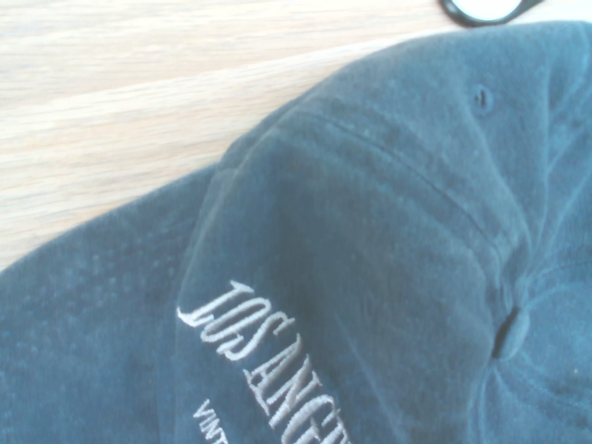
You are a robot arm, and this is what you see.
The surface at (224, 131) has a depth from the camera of 18.0 cm.
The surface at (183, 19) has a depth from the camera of 17.6 cm.
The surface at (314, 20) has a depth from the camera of 18.5 cm.
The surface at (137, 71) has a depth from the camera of 17.4 cm.
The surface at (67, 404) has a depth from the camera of 15.6 cm.
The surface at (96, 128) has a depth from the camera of 17.2 cm.
